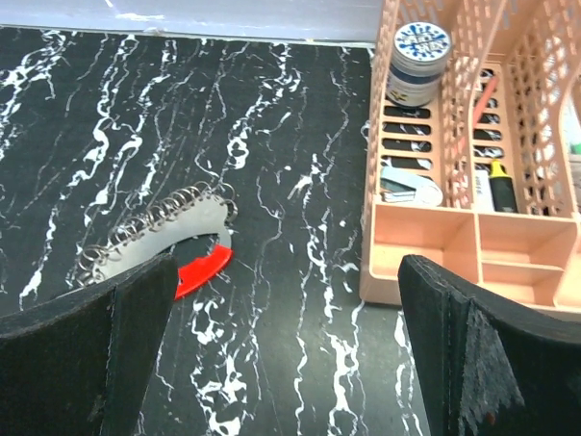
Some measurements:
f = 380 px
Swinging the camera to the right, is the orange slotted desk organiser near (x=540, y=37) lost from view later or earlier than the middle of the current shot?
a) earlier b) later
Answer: b) later
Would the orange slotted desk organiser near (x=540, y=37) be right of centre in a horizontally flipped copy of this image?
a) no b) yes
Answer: a) no
